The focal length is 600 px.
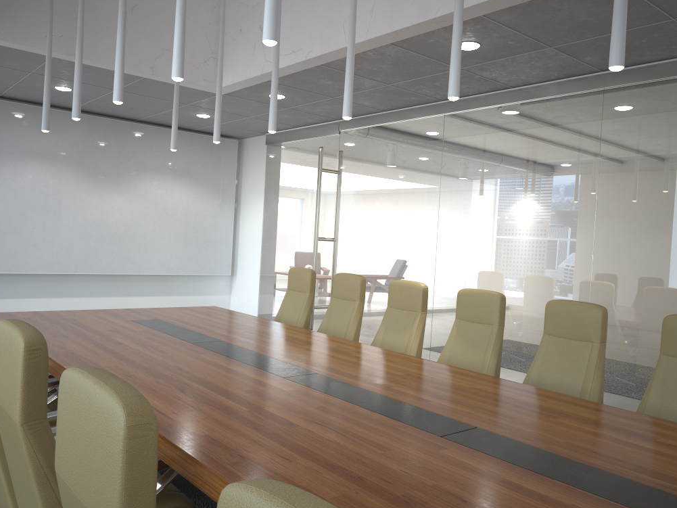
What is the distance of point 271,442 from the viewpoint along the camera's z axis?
2.43 meters

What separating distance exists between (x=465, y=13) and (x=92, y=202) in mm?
6908

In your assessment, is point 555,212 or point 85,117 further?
point 85,117

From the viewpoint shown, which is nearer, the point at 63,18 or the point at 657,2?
the point at 657,2

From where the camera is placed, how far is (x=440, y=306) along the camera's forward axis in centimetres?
731

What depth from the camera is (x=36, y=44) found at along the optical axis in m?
6.06

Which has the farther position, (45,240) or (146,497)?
(45,240)

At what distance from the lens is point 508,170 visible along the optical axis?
6627 mm

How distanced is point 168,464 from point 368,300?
19.7ft

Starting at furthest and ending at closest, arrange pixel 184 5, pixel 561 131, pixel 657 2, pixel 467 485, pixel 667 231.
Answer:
pixel 561 131 > pixel 667 231 > pixel 657 2 > pixel 184 5 > pixel 467 485

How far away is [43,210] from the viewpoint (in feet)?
29.3

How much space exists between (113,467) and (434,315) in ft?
21.2

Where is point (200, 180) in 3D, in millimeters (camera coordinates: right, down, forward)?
(-2422, -1294, 10531)

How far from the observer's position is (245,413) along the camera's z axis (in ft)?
9.22

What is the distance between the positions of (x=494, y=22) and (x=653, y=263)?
260cm

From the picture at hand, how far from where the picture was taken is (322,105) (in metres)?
7.98

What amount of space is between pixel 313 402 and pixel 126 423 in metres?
2.01

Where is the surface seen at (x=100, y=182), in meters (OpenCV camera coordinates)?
(-3.75, -1.13, 9.44)

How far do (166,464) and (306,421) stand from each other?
629 mm

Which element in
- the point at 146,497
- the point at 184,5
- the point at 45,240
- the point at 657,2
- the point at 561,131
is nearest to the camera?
the point at 146,497

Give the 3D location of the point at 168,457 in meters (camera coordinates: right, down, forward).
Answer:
(-0.68, 0.81, 2.40)

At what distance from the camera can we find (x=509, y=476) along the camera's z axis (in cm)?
222

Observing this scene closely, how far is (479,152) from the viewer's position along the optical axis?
6.94m
